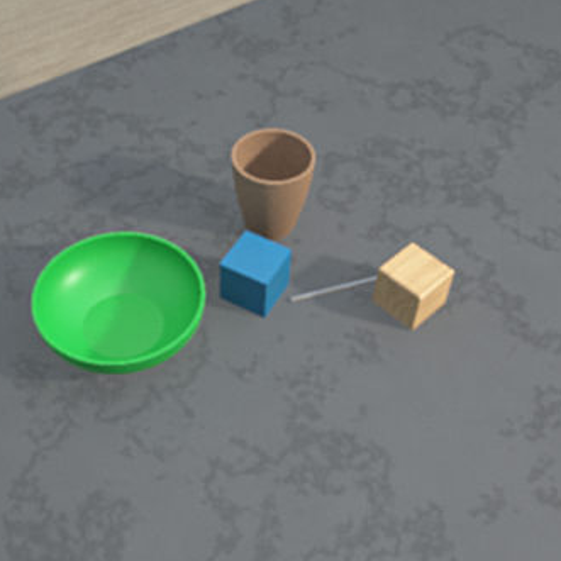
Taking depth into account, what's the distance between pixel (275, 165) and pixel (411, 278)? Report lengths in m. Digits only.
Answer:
0.15
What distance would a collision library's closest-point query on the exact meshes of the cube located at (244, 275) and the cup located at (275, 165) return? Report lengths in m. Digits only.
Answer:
0.02
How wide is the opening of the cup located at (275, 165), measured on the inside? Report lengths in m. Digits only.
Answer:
0.06
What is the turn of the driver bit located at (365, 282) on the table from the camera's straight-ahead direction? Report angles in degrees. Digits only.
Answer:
67
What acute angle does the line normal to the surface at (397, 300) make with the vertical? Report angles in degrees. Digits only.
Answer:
90
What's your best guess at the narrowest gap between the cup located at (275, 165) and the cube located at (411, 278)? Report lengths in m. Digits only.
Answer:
0.08
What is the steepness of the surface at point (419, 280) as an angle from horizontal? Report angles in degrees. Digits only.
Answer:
0
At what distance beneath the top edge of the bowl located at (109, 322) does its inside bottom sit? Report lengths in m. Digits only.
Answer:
0.03
